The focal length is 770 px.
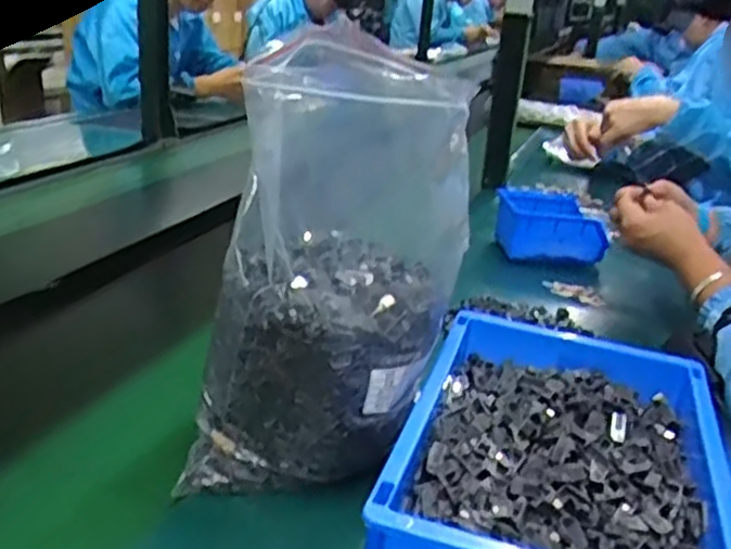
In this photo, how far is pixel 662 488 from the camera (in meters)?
0.52

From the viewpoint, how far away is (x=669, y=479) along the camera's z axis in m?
0.53

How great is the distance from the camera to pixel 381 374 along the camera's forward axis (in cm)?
50.3

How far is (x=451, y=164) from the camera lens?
0.54m

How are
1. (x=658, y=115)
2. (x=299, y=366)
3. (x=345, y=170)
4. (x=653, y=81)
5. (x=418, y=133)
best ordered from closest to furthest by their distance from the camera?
(x=299, y=366), (x=418, y=133), (x=345, y=170), (x=658, y=115), (x=653, y=81)

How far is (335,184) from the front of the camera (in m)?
0.62

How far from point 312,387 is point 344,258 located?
0.12 metres

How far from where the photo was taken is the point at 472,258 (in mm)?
1074

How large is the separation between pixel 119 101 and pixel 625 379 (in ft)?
5.71

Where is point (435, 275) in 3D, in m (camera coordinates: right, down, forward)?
(0.053, 0.000, 0.583)

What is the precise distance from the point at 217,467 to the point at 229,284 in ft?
0.41

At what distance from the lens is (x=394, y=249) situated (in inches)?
23.83

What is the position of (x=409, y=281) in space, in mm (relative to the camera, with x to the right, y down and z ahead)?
(33, 5, 573)

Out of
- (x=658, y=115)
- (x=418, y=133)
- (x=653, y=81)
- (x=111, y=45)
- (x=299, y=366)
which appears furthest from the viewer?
(x=653, y=81)

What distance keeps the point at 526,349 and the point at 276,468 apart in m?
0.26

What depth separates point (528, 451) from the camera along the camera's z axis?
535mm

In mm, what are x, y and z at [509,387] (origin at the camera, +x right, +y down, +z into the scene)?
(117, 93, 631)

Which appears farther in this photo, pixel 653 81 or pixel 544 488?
pixel 653 81

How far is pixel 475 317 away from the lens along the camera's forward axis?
68.3 centimetres

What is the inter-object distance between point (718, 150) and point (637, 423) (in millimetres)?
781

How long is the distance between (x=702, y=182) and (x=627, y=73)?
1493 mm

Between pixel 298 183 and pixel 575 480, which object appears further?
pixel 298 183

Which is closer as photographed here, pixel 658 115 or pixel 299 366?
pixel 299 366
